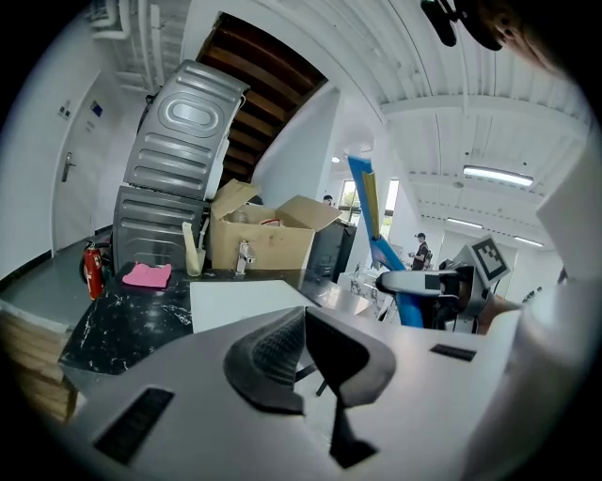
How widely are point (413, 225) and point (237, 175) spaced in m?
6.539

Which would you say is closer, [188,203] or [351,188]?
[188,203]

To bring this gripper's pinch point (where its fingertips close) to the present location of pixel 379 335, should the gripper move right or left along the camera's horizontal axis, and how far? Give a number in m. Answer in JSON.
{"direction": "right", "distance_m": 0.031}

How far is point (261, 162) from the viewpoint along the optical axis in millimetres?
2230

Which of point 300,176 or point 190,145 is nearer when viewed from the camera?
point 190,145

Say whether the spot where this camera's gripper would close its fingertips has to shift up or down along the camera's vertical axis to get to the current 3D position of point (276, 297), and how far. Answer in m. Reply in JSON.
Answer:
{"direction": "down", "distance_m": 0.182}

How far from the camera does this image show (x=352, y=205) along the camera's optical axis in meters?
6.099

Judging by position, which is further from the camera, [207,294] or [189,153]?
[189,153]

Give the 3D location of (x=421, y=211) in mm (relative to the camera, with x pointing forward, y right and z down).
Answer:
(4547, 4771, -1056)

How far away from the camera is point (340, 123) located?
3.793 feet

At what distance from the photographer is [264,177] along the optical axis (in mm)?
2021

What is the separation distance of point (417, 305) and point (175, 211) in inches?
38.73

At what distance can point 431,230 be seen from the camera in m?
4.607

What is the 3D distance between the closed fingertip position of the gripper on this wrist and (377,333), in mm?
60

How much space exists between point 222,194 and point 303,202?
25.25 inches

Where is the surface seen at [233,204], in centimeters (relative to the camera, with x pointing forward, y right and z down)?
(64.2, -32.5, -16.7)

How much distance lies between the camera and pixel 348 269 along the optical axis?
1.756m

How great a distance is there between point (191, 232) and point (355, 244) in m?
1.694

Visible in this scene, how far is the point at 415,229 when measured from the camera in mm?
5005

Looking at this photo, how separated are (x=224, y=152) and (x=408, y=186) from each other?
3.582 m

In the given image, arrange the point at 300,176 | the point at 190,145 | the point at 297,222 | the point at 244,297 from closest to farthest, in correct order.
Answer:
the point at 244,297
the point at 190,145
the point at 297,222
the point at 300,176

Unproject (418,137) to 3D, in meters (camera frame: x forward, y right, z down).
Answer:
(1.526, 1.806, -1.559)

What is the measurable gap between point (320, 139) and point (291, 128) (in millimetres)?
789

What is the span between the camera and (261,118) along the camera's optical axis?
1474mm

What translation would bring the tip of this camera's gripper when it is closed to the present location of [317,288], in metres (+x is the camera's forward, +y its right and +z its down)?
(0.586, 0.077, 0.204)

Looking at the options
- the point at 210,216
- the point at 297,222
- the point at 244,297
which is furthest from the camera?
the point at 297,222

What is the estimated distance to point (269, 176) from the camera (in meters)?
1.895
